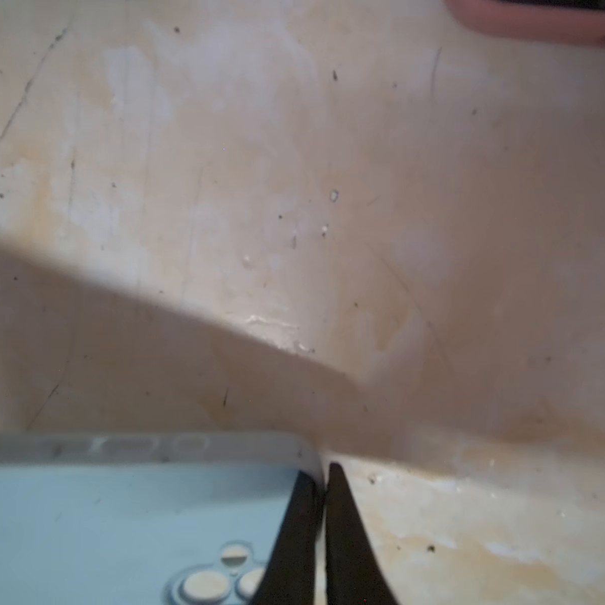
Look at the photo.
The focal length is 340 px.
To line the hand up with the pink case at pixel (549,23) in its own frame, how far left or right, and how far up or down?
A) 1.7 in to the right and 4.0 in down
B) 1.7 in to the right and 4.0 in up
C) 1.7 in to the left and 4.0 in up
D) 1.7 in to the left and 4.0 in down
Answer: B
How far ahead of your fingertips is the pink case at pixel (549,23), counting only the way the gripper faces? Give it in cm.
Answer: 1.3 cm
